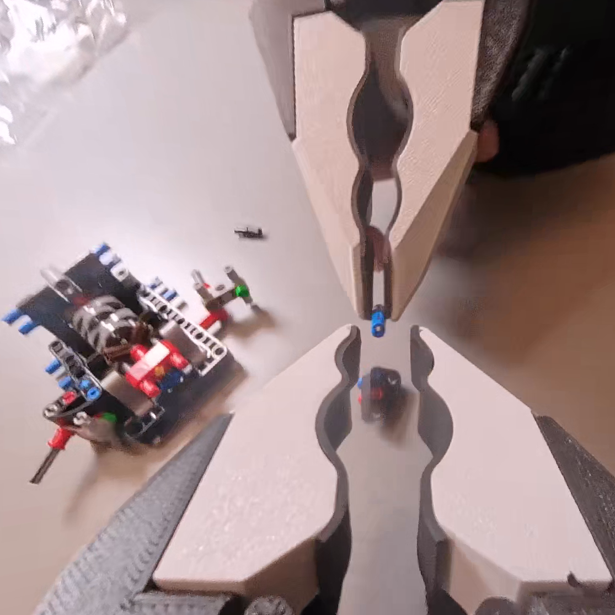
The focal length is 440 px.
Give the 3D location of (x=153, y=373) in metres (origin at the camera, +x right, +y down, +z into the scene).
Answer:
(-0.063, 0.031, 0.202)

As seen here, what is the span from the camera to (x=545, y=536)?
0.060 m

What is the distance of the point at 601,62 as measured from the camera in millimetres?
265

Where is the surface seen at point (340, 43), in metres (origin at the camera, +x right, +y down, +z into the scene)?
(0.013, -0.085, 0.163)

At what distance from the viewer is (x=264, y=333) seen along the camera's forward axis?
0.231 meters

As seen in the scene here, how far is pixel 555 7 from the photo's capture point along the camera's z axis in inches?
9.15

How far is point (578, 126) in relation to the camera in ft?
0.793

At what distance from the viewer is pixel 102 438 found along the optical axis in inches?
7.93

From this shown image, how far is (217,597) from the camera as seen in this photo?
60mm

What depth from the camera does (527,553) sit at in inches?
2.27

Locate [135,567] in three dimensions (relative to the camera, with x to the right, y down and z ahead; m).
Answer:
(-0.025, 0.039, 0.066)

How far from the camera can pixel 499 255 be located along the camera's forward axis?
0.221 metres
